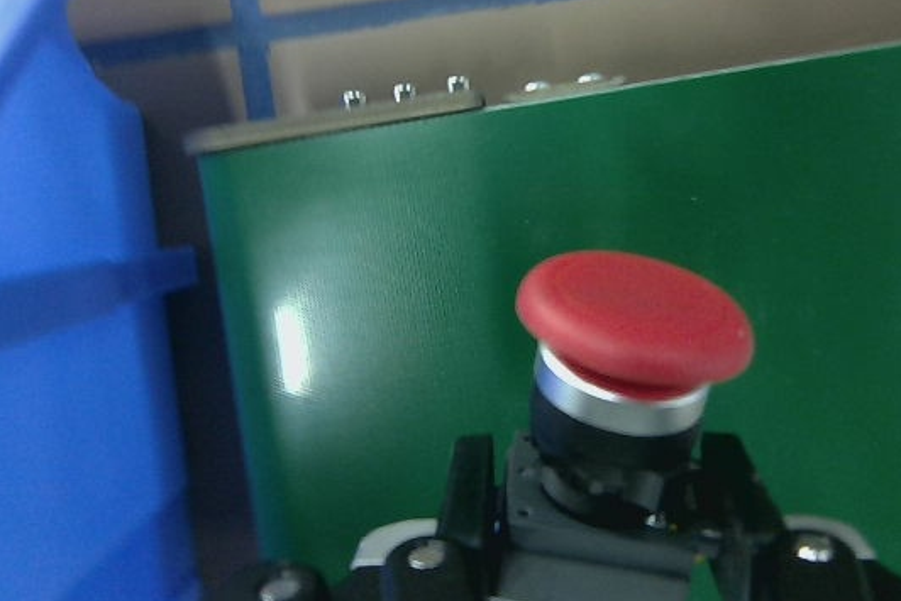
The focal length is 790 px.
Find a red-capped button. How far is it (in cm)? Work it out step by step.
Pixel: (635, 324)
Edge pixels: (520, 286), (748, 362)
Apparent size = √((748 − 520)² + (362 − 286)²) = 240 px
Physical size ≈ 4.2 cm
Distance = focal length × physical size / apparent size = 790 × 4.2 / 240 = 13.8 cm
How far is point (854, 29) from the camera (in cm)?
27.7
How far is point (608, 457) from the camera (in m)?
0.128
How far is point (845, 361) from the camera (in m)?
0.210
